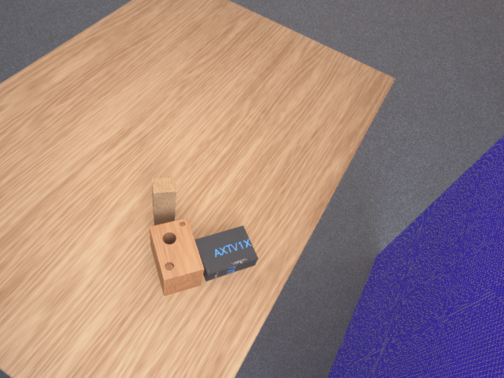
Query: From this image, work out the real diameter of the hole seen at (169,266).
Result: 14mm.
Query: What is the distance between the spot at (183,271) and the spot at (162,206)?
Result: 127mm.
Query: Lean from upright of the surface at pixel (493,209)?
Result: 0°.
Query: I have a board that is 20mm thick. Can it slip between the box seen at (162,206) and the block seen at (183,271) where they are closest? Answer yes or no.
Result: Yes.
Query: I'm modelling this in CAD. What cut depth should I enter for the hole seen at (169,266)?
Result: 10mm.
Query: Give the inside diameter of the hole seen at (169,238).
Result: 22mm.
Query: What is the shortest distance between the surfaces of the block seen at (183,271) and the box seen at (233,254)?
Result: 8mm.
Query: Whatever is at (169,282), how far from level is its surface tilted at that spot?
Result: 89°.
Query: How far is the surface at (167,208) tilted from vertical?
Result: 0°.
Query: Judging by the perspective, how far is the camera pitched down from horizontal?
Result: 54°.
